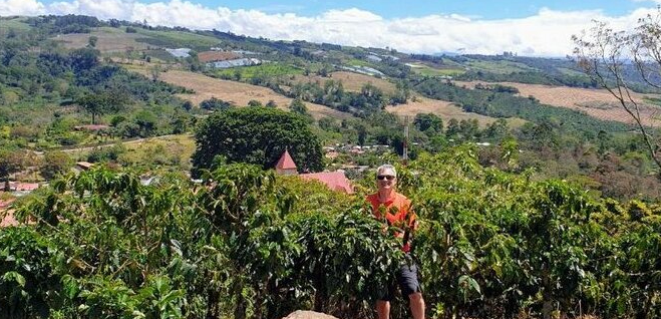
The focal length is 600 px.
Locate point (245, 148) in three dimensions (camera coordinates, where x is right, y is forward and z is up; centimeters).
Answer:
(-837, 5934, 103)

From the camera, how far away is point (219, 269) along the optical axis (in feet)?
20.0

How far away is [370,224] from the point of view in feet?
18.2

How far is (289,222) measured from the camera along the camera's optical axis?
18.5 feet

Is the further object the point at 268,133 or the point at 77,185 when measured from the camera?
the point at 268,133

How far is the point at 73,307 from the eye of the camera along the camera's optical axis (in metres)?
5.62

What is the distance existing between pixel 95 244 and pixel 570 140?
7944 cm

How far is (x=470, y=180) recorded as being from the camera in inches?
402

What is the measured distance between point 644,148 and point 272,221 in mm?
62317

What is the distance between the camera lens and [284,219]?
5.66 metres

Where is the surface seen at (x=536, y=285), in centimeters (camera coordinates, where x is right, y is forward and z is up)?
(236, 671, -144)

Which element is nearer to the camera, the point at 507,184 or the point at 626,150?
the point at 507,184

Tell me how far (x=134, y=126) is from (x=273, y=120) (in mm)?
29328

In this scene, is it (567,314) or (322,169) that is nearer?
(567,314)

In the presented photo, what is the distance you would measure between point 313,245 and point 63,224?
2382 mm

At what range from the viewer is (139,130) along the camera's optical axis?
8008 centimetres

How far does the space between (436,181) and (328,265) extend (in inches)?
170

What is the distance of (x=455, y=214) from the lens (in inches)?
231

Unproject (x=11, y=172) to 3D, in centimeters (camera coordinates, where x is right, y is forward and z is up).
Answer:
(-2942, 5668, -118)

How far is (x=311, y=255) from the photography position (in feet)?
19.6

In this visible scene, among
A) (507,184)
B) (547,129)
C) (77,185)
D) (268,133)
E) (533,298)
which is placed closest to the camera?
(77,185)

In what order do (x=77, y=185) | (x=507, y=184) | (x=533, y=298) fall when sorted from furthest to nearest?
(x=507, y=184) > (x=533, y=298) > (x=77, y=185)

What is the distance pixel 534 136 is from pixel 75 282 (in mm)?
74211
